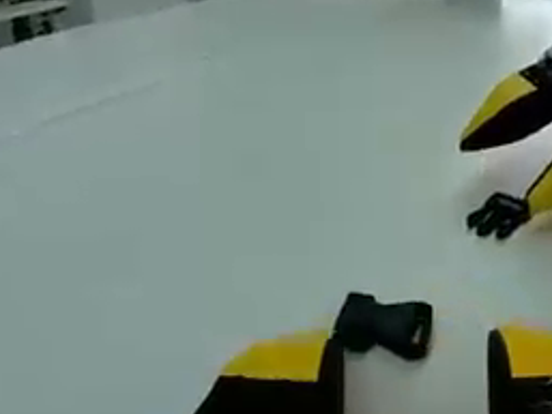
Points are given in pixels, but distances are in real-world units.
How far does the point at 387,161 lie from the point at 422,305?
0.383 ft

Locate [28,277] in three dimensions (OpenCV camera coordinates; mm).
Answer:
(-108, 34, 174)

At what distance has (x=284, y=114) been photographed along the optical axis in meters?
0.31

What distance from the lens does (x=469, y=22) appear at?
1.951ft

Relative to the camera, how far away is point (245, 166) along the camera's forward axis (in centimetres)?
24.8

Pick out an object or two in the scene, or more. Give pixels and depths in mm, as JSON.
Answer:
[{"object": "white table", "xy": [80, 228], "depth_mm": 207}]

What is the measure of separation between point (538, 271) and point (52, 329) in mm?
180

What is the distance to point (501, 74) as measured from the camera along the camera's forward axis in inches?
14.00

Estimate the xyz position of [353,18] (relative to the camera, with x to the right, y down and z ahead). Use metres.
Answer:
(0.110, -0.284, 0.636)

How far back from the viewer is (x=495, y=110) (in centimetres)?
20.2

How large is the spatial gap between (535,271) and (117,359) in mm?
151

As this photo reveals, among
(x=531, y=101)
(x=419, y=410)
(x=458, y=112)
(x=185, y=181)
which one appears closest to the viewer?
(x=419, y=410)

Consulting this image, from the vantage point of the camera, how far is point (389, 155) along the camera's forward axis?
244mm

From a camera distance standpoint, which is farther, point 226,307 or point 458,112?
point 458,112

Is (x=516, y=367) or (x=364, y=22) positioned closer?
(x=516, y=367)

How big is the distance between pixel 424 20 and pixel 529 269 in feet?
1.86

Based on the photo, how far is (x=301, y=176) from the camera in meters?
0.23

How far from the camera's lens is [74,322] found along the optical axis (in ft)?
0.50
